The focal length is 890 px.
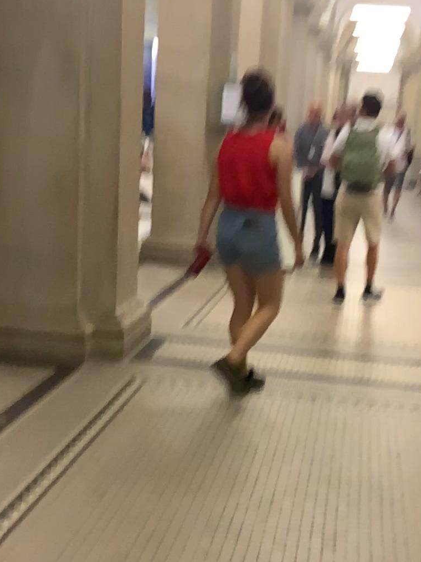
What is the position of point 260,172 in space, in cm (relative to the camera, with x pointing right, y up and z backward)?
(25, 55, -459)

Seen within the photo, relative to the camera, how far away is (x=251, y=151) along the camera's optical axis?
458cm

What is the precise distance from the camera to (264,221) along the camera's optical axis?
183 inches

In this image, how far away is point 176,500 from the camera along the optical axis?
137 inches

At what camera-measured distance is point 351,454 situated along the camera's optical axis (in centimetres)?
407

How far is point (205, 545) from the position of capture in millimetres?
3092

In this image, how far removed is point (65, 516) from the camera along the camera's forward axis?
3.26m

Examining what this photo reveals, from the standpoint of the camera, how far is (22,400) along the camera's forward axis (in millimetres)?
4523

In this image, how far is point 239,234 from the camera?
4.63 metres

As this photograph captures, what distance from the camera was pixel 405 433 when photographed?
4397 mm
